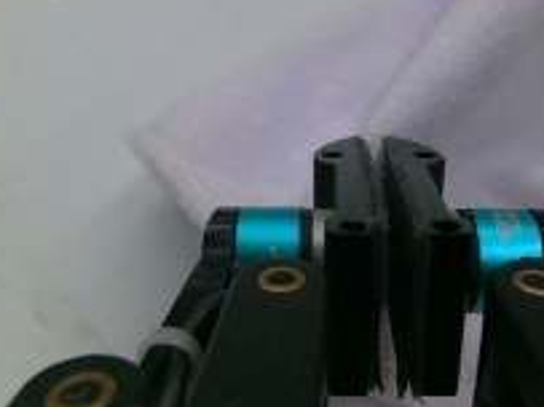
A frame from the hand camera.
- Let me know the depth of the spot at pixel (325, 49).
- 207 mm
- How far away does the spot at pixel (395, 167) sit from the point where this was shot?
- 100 mm
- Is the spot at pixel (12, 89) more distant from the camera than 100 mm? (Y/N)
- Y
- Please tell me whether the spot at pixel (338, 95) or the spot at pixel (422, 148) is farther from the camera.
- the spot at pixel (338, 95)
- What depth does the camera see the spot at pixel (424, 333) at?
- 81 mm
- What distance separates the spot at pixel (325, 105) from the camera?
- 192 mm
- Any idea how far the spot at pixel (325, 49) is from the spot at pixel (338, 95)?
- 23 mm
